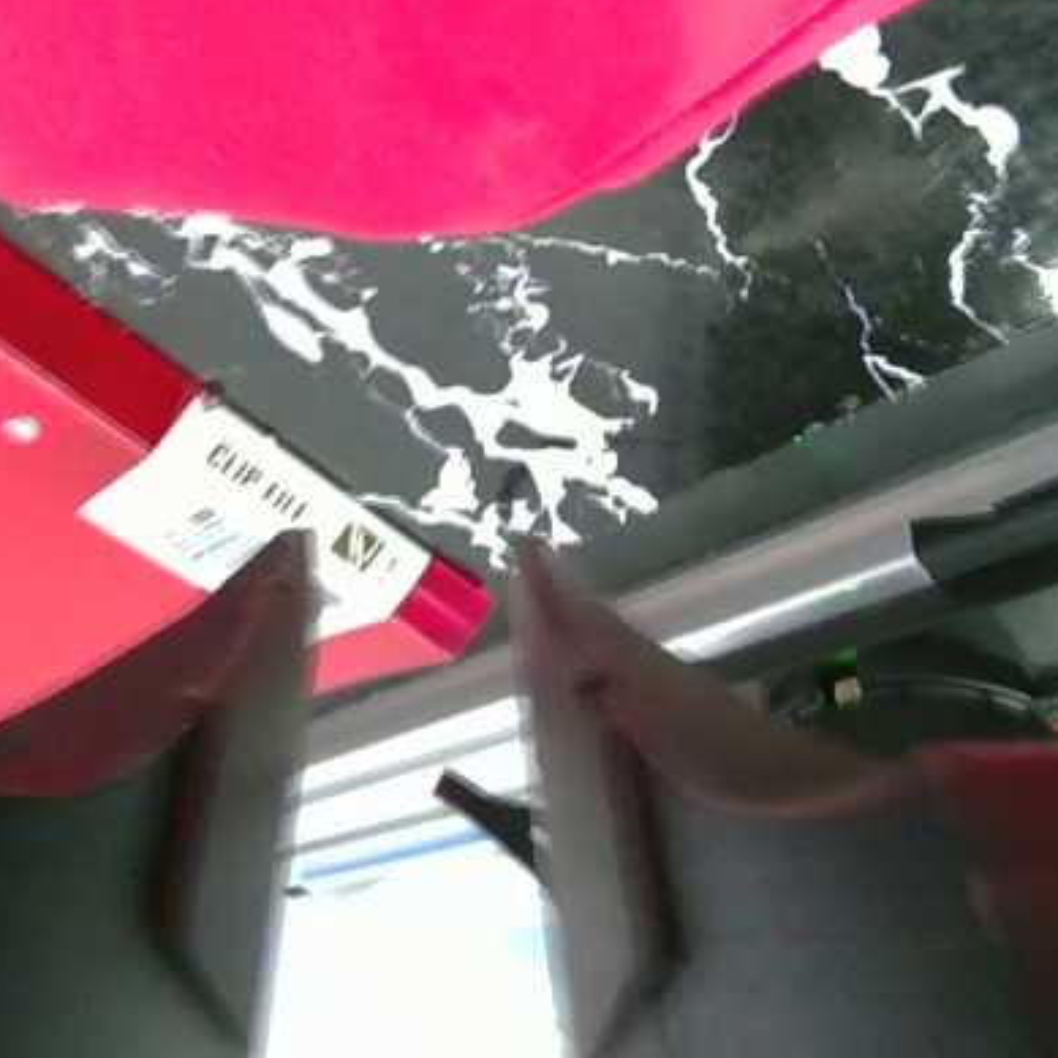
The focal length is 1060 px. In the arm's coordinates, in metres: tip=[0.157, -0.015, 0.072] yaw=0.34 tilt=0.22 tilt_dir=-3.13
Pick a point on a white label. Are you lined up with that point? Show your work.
White label: pixel (218, 485)
Spot straight below the gripper: (492, 266)
Error right in the picture ≈ -0.058 m
Error up in the picture ≈ -0.064 m
Picture right, in the arm's axes = (cos(yaw), sin(yaw)) = (cos(0.34), sin(0.34)) = (0.943, 0.333)
Picture up, in the arm's axes = (-sin(yaw), cos(yaw)) = (-0.333, 0.943)
Move = error right × picture right + error up × picture up = -0.058 × (0.943, 0.333) + (-0.064) × (-0.333, 0.943) = (-0.033, -0.080) m
New position = tip + move = (0.157, -0.015) + (-0.033, -0.080) = (0.124, -0.095) m
Length of the move = √((-0.033)² + (-0.080)²) = 0.087 m
Lined up (within 0.02 m)? 0.087 ≥ 0.02, so no
